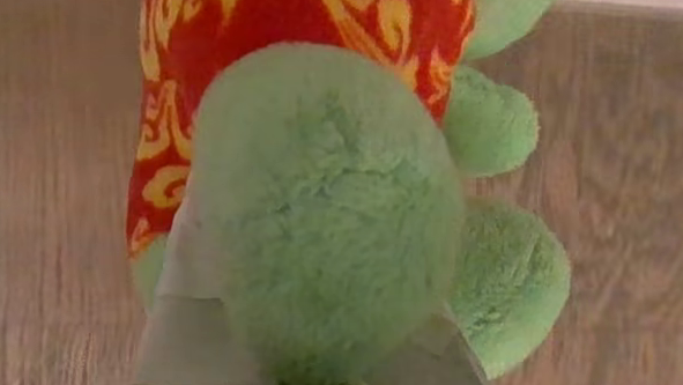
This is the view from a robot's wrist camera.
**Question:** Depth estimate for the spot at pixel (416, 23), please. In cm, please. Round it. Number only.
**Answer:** 12

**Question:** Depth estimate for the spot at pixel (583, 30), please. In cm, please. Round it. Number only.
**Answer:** 53

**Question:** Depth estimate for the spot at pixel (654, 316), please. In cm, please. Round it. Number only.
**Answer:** 59

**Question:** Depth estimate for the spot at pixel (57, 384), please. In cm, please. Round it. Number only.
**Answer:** 47

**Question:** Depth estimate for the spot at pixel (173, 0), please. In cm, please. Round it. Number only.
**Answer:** 12

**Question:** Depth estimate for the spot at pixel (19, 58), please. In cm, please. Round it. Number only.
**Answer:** 43

